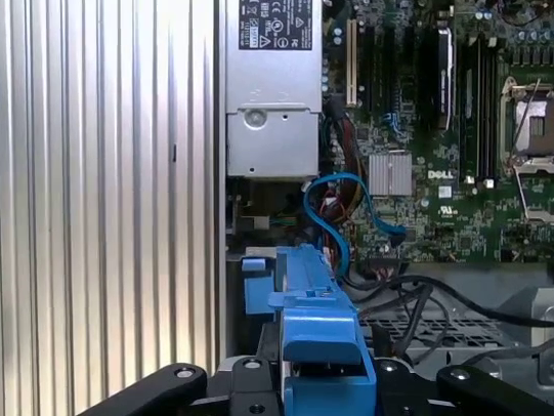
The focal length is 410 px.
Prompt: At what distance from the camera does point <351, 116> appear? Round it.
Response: ~0.42 m

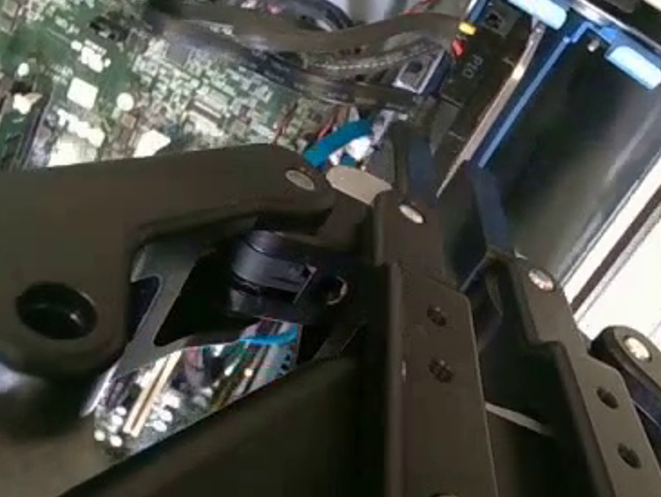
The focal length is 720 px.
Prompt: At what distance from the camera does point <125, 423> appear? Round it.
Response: ~0.44 m

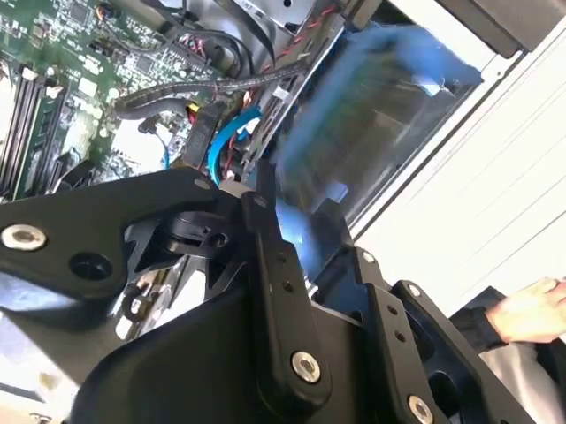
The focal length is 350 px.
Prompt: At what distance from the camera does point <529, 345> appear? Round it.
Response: ~0.73 m

